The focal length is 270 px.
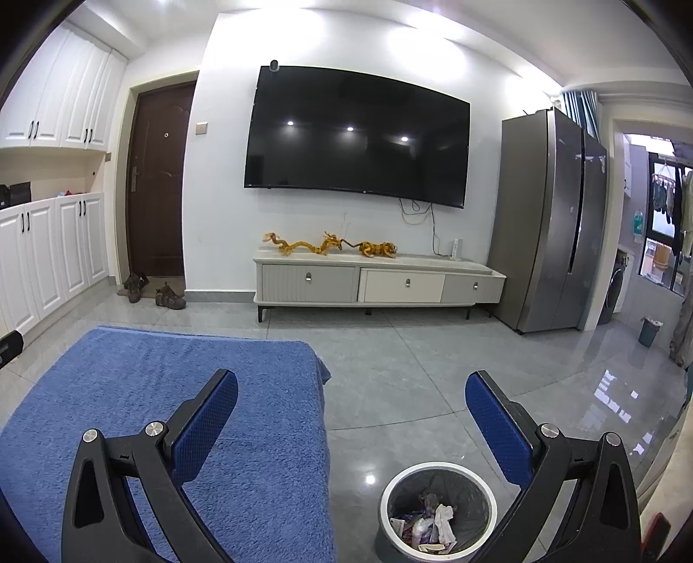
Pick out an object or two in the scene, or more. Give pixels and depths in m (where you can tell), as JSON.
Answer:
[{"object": "grey fridge", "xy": [554, 220], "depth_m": 1.416}, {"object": "small green bin", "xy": [649, 331]}, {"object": "TV cabinet", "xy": [377, 286], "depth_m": 1.691}, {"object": "round white-rimmed trash bin", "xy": [436, 507], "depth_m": 0.470}, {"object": "wall TV", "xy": [355, 134], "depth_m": 1.521}]

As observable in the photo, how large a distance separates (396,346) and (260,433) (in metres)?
1.234

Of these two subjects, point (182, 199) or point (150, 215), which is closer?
point (182, 199)

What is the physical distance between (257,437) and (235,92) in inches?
77.99

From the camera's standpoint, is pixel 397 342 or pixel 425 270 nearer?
pixel 397 342

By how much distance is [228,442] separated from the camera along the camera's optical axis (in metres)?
0.295

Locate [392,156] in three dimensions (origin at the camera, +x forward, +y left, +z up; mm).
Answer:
(1618, -271, 940)

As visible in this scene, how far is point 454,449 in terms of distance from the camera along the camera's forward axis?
0.806 meters

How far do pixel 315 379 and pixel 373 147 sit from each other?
159.9 cm

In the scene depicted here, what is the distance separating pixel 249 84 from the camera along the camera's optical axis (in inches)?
51.08

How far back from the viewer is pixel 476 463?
73.5 cm

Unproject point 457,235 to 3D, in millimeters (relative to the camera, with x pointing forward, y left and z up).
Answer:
(1985, -843, 484)

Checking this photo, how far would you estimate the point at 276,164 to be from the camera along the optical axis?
1498mm

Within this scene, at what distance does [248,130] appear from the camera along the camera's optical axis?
4.702ft

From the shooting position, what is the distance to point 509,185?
1772 millimetres

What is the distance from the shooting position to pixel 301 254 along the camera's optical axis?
1.639 m

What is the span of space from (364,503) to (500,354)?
127.8 cm
